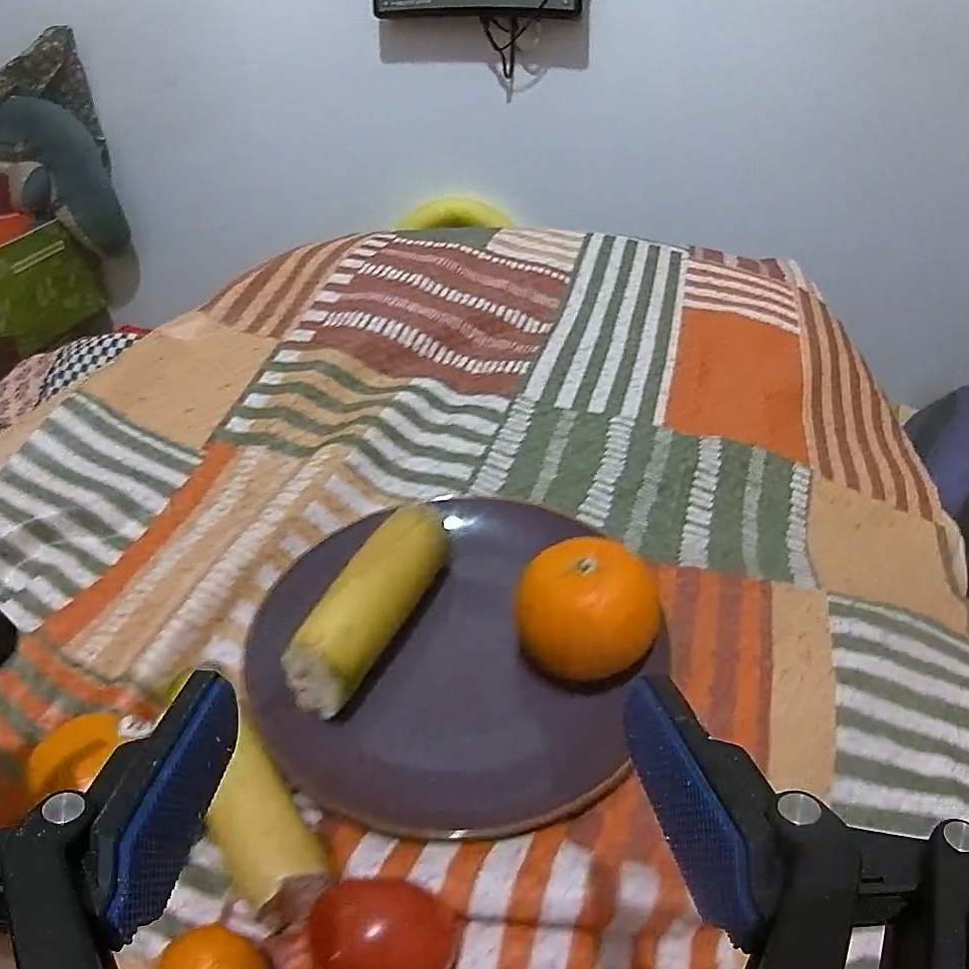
> How wide is the orange, so I know how far to open the claw?
A. 6.2 centimetres
B. 3.3 centimetres
C. 1.7 centimetres
D. 11.9 centimetres
A
> Determine whether the red tomato-like fruit seen at <384, 939> or the orange is closer to the camera.
A. the orange
B. the red tomato-like fruit
B
> Looking at this photo, what's the depth of the yellow cut banana-like fruit seen at <371, 611>?
A. 155.4 centimetres
B. 26.8 centimetres
C. 86.5 centimetres
D. 48.2 centimetres
B
